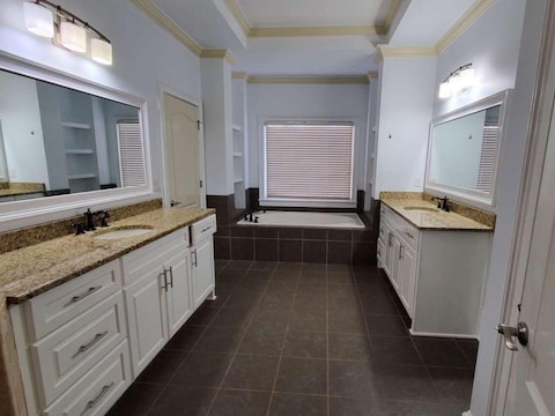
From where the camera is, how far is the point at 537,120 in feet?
2.54

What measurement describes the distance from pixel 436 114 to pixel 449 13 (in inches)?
39.2

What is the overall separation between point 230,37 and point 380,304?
3058 millimetres

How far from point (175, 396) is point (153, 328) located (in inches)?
15.8

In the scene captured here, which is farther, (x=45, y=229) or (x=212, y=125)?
(x=212, y=125)

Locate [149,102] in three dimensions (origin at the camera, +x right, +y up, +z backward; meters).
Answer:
(-1.09, 0.91, -2.58)

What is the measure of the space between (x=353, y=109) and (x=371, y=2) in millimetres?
1874

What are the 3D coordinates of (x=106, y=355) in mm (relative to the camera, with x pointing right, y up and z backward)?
(-813, -710, -1454)

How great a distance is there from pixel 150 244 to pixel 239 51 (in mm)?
2695

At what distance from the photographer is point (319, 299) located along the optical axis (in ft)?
8.95

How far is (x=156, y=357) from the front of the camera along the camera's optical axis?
2.00 metres

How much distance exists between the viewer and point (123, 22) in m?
2.23

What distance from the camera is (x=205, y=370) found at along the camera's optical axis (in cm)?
187

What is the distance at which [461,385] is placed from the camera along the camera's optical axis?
168 centimetres

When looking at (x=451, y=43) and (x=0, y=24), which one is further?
(x=451, y=43)

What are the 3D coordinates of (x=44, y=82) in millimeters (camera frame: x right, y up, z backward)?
(-1285, 696, -1701)

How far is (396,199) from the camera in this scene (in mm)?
3431

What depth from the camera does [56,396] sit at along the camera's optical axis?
3.89 feet

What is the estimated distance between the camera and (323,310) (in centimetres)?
254

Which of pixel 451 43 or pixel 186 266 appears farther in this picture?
pixel 451 43

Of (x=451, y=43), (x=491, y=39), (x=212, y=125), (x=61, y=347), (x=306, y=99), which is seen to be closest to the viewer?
(x=61, y=347)

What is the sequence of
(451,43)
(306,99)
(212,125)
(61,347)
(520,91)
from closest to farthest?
(520,91) → (61,347) → (451,43) → (212,125) → (306,99)

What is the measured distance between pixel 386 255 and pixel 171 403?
2.36 meters
